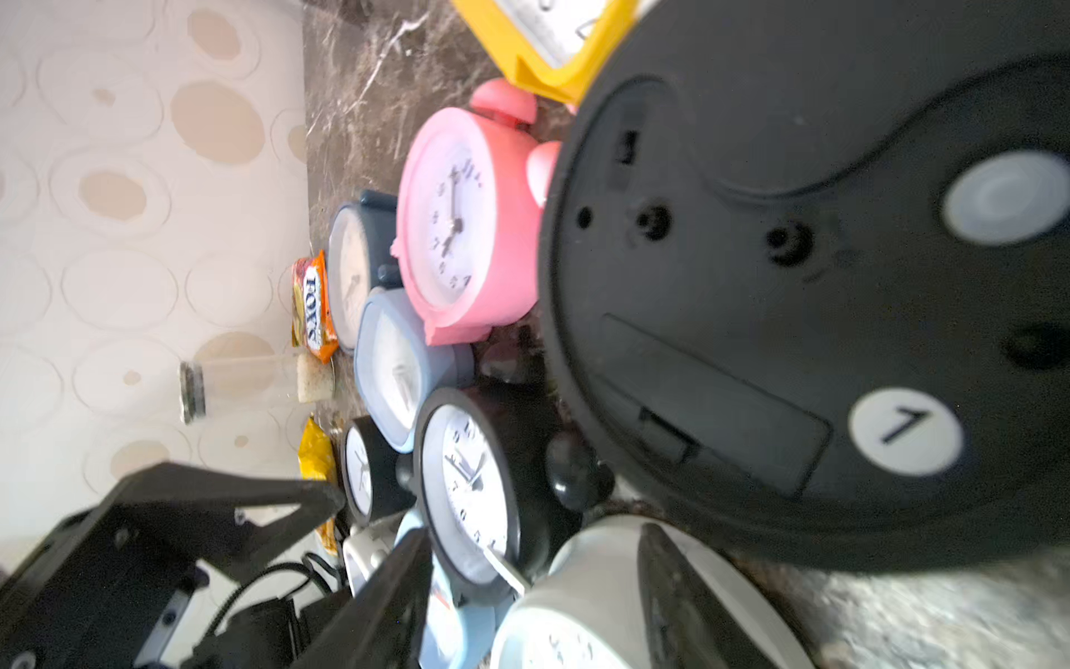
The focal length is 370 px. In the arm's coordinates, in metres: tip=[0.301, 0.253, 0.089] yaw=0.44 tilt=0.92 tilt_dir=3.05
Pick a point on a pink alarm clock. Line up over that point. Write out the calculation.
Pink alarm clock: at (470, 210)
Going straight down, the gripper lands at: (601, 509)
Gap right in the image ≈ -0.106 m
Gap up in the image ≈ 0.105 m
Image right, in the arm's axes = (cos(yaw), sin(yaw)) = (cos(0.44), sin(0.44)) = (0.905, 0.426)
Image up, in the arm's axes = (-sin(yaw), cos(yaw)) = (-0.426, 0.905)
Move = gap right · image right + gap up · image up = -0.106 · (0.905, 0.426) + 0.105 · (-0.426, 0.905) = (-0.141, 0.050) m
New position = tip + move = (0.301, 0.253) + (-0.141, 0.050) = (0.160, 0.303) m
Distance to move = √((-0.141)² + 0.050²) = 0.150 m
Lined up before moving (within 0.02 m)? 0.150 ≥ 0.02, so no
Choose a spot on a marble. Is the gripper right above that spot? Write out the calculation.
Marble: at (395, 59)
Going straight down, the gripper lands at: (601, 509)
Gap right in the image ≈ -0.255 m
Gap up in the image ≈ 0.254 m
Image right, in the arm's axes = (cos(yaw), sin(yaw)) = (cos(0.44), sin(0.44)) = (0.905, 0.426)
Image up, in the arm's axes = (-sin(yaw), cos(yaw)) = (-0.426, 0.905)
Move = gap right · image right + gap up · image up = -0.255 · (0.905, 0.426) + 0.254 · (-0.426, 0.905) = (-0.339, 0.121) m
New position = tip + move = (0.301, 0.253) + (-0.339, 0.121) = (-0.038, 0.374) m
Distance to move = √((-0.339)² + 0.121²) = 0.360 m
Lined up (within 0.02 m)? 0.360 ≥ 0.02, so no
